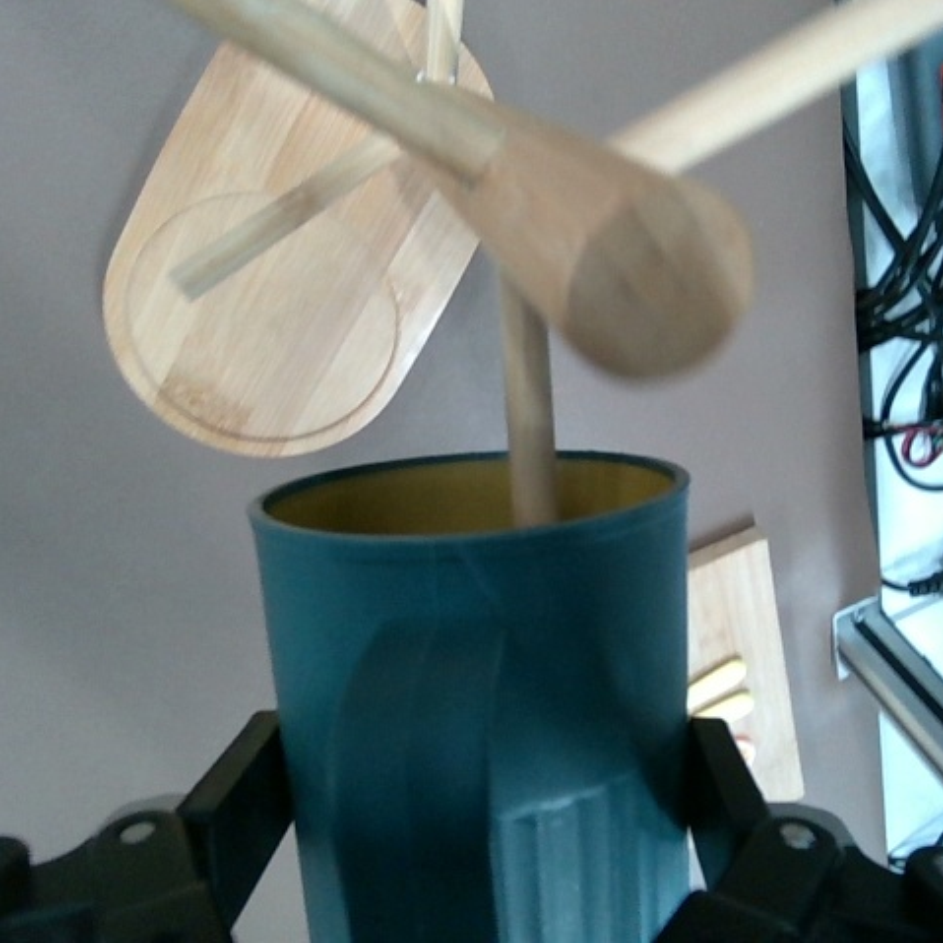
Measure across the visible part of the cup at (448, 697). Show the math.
Physical span ≈ 6.5 cm
Opposite edges: (275, 698), (685, 696)
Span in pixels = √((685 - 275)² + (698 - 696)²) = 410 px
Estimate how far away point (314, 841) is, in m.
0.116
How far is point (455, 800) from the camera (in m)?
0.096
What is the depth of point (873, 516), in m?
0.562
